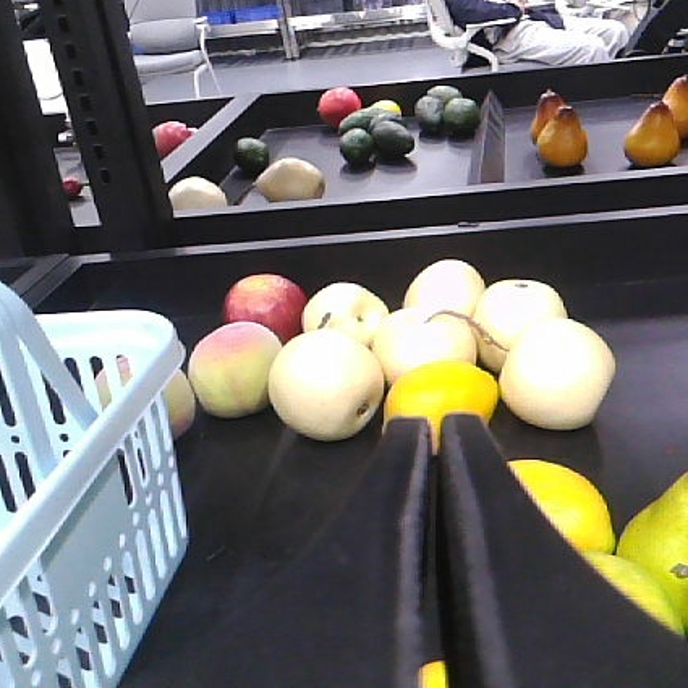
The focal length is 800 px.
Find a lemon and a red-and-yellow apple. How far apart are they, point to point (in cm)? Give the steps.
Lemon: at (567, 497), depth ≈ 43.9 cm
Red-and-yellow apple: at (229, 363), depth ≈ 62.5 cm
Gap across the image ≈ 23.7 cm
Depth gap = 62.5 − 43.9 = 18.6 cm
Distance = √(gap across the image² + depth gap²) = √(23.7² + 18.6²) = 30.1 cm
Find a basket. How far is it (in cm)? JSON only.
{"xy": [52, 526], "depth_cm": 32.8}
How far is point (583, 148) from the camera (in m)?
1.14
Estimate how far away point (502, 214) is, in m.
0.90
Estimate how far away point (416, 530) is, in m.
0.09
